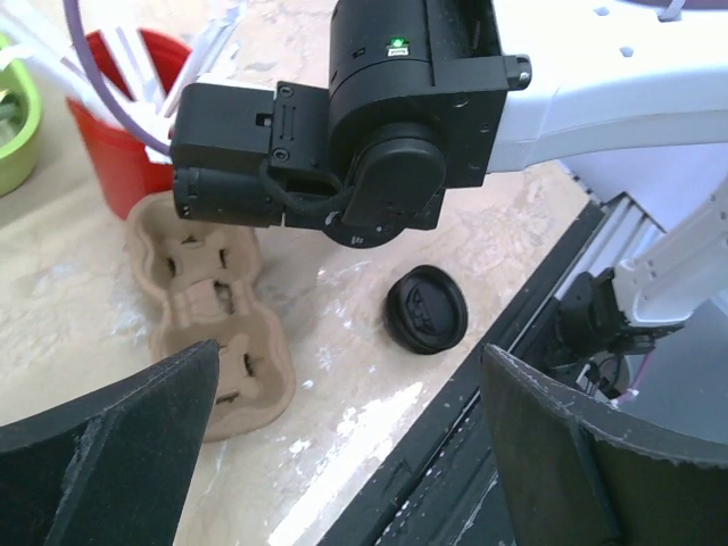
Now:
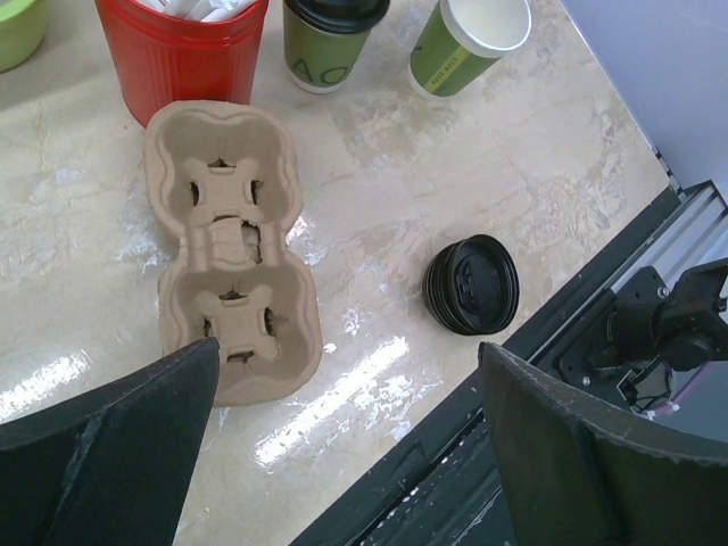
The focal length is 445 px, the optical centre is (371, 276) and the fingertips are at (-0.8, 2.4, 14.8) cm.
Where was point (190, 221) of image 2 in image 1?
[171, 288]
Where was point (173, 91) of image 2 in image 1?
[146, 188]
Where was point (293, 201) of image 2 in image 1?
[255, 259]
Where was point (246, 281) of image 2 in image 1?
[224, 332]
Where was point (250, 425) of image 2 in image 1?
[244, 463]
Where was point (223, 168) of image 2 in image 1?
[194, 243]
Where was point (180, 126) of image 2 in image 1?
[154, 214]
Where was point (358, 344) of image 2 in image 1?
[333, 377]
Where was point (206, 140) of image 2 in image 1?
[177, 222]
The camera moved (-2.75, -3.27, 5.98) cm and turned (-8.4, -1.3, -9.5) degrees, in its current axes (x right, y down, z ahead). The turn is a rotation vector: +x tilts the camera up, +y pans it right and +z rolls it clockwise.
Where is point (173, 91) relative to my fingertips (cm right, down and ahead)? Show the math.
In image 1: (146, 188)
Lens distortion: small
With the camera's turn undone = (146, 188) rotated by (8.4, 1.3, 9.5) degrees = (172, 82)
Shift in y = 82 − 91 = -9 px, too small to triangulate
Depth by eye ≈ 30.9 cm
Right of the camera ≈ -13.9 cm
Down from the camera ≈ -13.0 cm
Offset = (right, down, depth) − fingertips = (-13.9, -13.0, 30.9) − (-0.8, 2.4, 14.8) = (-13.1, -15.4, 16.1) cm
Is that point where the fingertips would close? no
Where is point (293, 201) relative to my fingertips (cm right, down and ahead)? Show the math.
In image 1: (255, 259)
Lens distortion: small
With the camera's turn undone = (255, 259) rotated by (8.4, 1.3, 9.5) degrees = (273, 175)
Shift in y = 175 − 201 = -26 px
Pixels from centre = 175 − 276 = -101 px
Depth = (focal length × move down − pixels from centre × move ahead) / shift = (445 × (-3.27) − (-101) × 5.98) / (-26) = (-1455.15 − (-603.98)) / (-26) = -851.17 / (-26) = 32.7 cm
Right of the camera = (x − centre x) × depth / focal length = (293 − 371) × 32.7 / 445 = -5.7 cm
Down from the camera = (y − centre y) × depth / focal length = (201 − 276) × 32.7 / 445 = -5.5 cm
Offset = (right, down, depth) − fingertips = (-5.7, -5.5, 32.7) − (-0.8, 2.4, 14.8) = (-4.9, -7.9, 17.9) cm
Is that point where the fingertips would close? no
